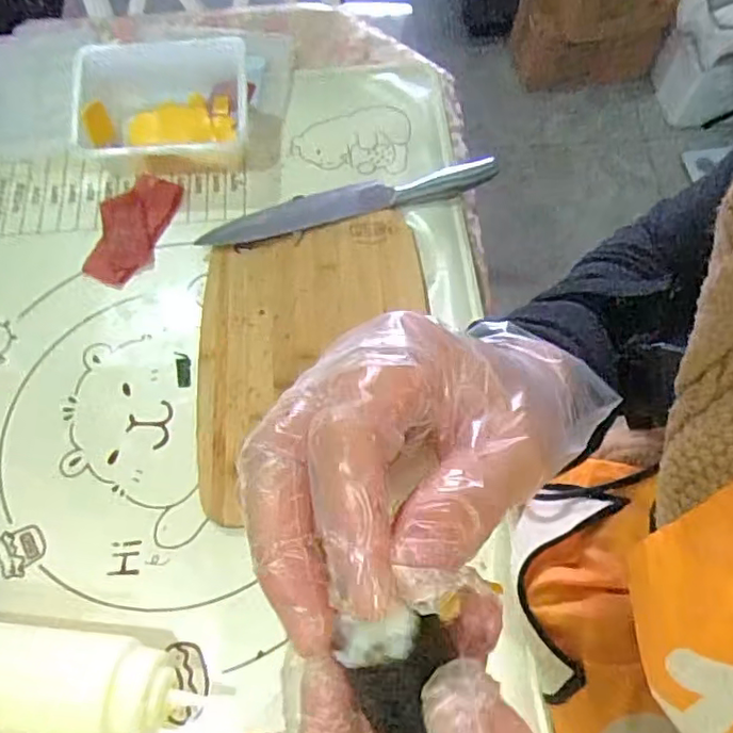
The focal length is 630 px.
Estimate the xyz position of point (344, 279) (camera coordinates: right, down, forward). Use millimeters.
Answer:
(-19, -76, 557)

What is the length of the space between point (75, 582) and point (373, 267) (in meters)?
0.348

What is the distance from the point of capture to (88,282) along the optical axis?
573 millimetres

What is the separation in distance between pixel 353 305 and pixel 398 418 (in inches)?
15.86

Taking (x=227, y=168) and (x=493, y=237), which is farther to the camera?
(x=493, y=237)

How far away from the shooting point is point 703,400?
21.7 cm

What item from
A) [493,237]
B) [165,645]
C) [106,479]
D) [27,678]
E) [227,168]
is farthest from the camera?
[493,237]

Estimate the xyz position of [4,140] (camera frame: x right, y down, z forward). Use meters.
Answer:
(-0.353, -0.221, 0.619)

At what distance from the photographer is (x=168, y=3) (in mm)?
946

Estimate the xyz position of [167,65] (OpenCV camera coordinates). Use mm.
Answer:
(-192, -292, 614)

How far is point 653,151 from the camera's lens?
163.5 cm

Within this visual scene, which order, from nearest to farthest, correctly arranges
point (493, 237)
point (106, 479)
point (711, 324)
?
point (711, 324) → point (106, 479) → point (493, 237)

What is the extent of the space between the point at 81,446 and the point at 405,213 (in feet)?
1.141

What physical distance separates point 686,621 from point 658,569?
0.068ft

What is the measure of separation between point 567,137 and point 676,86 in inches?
10.86

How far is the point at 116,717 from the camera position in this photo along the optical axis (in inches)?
15.87

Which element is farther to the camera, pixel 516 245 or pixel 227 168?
pixel 516 245

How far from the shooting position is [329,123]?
0.644 m

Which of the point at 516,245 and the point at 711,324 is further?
the point at 516,245

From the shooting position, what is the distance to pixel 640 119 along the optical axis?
1.586m

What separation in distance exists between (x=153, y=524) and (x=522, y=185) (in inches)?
55.46

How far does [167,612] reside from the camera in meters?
0.469

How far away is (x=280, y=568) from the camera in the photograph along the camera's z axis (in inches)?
5.80
